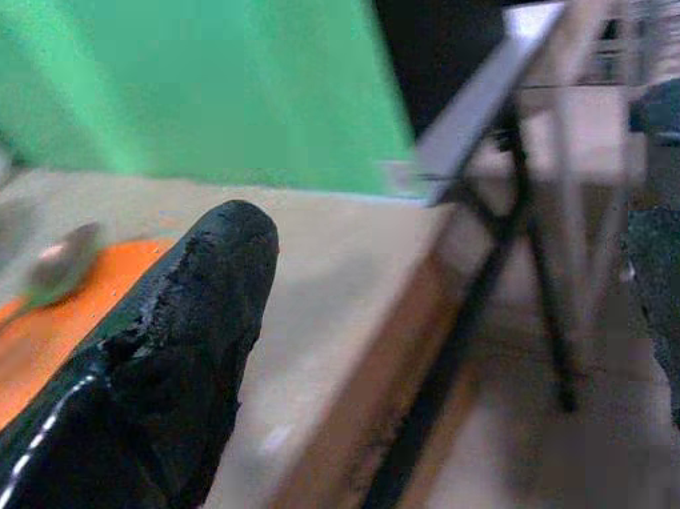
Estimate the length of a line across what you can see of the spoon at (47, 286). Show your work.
Physical size: about 3.0 cm
Endpoints: (29, 272), (64, 299)
Apparent size = sqrt((64 - 29)^2 + (299 - 272)^2) = 44 px
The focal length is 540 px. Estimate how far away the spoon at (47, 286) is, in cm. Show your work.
Depth = focal length * physical size / apparent size = 540 * 3.0 / 44 = 36.8 cm
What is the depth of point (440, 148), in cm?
38.7
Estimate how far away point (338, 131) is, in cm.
34.2
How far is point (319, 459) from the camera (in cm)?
25.8
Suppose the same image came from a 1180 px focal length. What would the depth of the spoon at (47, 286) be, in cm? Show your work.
Depth = focal length * physical size / apparent size = 1180 * 3.0 / 44 = 80.5 cm
